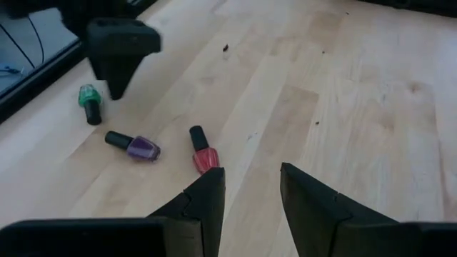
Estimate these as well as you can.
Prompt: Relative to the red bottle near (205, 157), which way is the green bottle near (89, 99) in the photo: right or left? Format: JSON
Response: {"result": "left"}

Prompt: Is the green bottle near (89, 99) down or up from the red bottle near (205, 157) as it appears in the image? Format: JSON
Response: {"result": "up"}

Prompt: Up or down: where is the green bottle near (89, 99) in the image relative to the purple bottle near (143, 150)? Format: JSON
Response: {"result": "up"}

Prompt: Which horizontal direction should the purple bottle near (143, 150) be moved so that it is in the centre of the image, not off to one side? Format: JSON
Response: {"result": "right"}

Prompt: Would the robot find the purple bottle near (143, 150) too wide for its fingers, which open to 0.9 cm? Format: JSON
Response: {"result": true}

